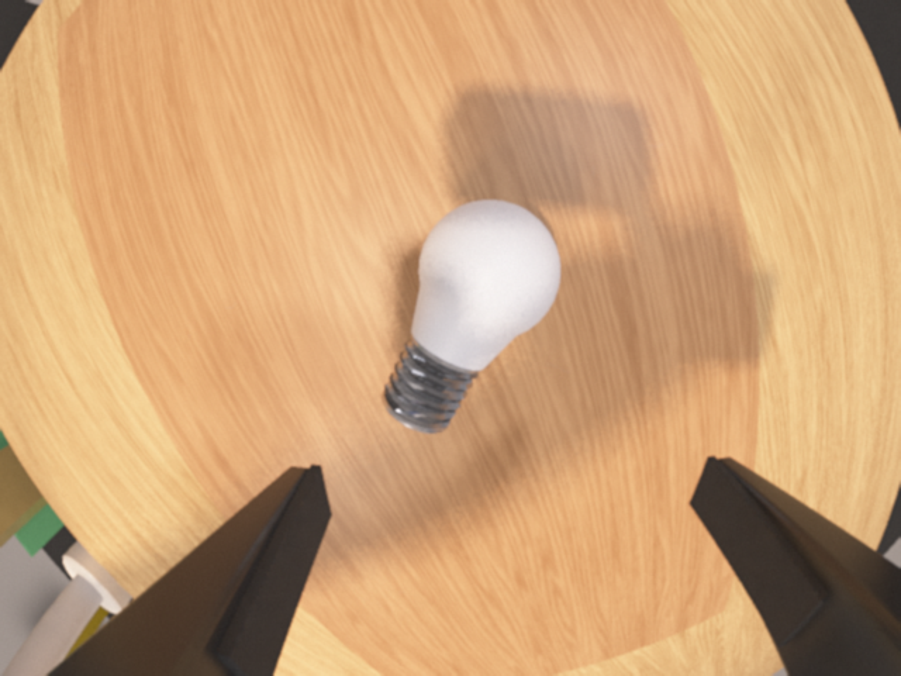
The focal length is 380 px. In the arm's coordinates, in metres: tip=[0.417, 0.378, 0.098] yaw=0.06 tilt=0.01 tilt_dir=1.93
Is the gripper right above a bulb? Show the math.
Bulb: at (470, 306)
Where the gripper would land: (495, 359)
Offset right in the image ≈ -0.011 m
Offset up in the image ≈ 0.030 m
Image right, in the arm's axes = (cos(yaw), sin(yaw)) = (cos(0.06), sin(0.06)) = (0.998, 0.060)
Image up, in the arm's axes = (-sin(yaw), cos(yaw)) = (-0.060, 0.998)
Move = offset right · image right + offset up · image up = -0.011 · (0.998, 0.060) + 0.030 · (-0.060, 0.998) = (-0.013, 0.029) m
Goal = tip + move = (0.417, 0.378) + (-0.013, 0.029) = (0.404, 0.407) m
Length of the move = √((-0.013)² + 0.029²) = 0.032 m
Lined up (within 0.02 m)? 0.032 ≥ 0.02, so no
